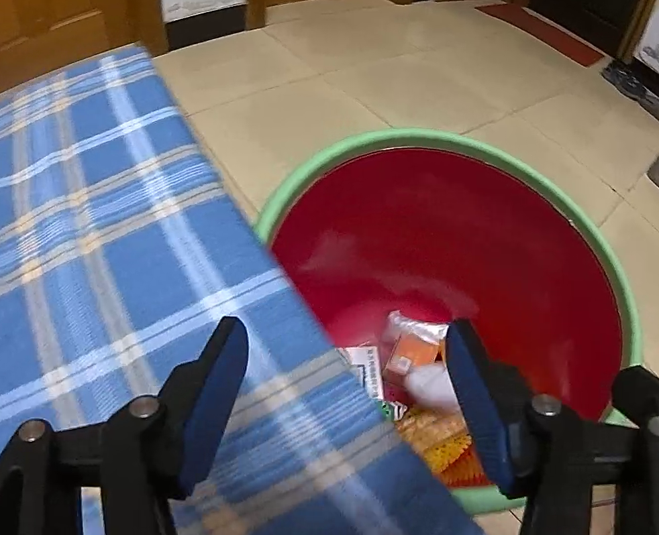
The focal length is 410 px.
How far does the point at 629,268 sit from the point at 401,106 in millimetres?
855

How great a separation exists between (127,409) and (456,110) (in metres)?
1.379

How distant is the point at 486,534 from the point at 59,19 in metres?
1.819

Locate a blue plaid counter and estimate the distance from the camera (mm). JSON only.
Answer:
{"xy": [20, 259], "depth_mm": 179}

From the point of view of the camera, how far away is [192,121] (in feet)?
3.682

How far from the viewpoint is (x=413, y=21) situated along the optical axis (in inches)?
66.25

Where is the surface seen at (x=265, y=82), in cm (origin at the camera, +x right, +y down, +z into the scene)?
(-22.0, -60.9, 126.0)

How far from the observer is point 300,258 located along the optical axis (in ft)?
0.948

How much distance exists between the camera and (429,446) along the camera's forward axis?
34.9 cm

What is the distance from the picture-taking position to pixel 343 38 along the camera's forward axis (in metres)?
1.496

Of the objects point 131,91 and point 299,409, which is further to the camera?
point 131,91

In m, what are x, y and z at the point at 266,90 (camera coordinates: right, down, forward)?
(-0.211, -0.566, 1.233)

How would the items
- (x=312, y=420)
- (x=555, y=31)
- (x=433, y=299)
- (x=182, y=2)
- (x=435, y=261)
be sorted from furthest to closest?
(x=555, y=31)
(x=182, y=2)
(x=433, y=299)
(x=435, y=261)
(x=312, y=420)

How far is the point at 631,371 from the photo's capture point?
0.120 meters

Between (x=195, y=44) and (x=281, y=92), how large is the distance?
516 mm

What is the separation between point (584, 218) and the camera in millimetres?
246

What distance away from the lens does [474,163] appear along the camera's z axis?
27.9cm

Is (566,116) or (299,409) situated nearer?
(299,409)
